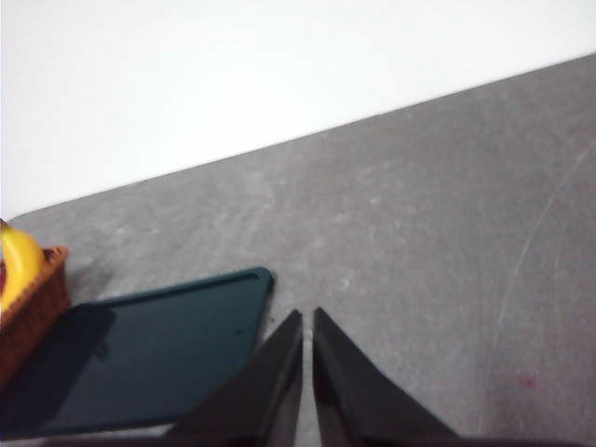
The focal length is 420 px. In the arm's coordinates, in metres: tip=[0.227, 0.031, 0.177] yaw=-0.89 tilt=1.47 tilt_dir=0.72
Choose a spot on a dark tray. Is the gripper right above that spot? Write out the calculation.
Dark tray: at (140, 349)
Where the gripper would land: below the picture
Gap right in the picture ≈ -0.223 m
Gap up in the picture ≈ 0.204 m
Picture right, in the arm's axes = (cos(yaw), sin(yaw)) = (cos(-0.89), sin(-0.89)) = (0.629, -0.777)
Picture up, in the arm's axes = (-sin(yaw), cos(yaw)) = (0.777, 0.629)
Move = gap right × picture right + gap up × picture up = -0.223 × (0.629, -0.777) + 0.204 × (0.777, 0.629) = (0.018, 0.302) m
Goal = tip + move = (0.227, 0.031) + (0.018, 0.302) = (0.245, 0.333) m
Distance to move = √(0.018² + 0.302²) = 0.303 m
Lined up (within 0.02 m)? 0.303 ≥ 0.02, so no
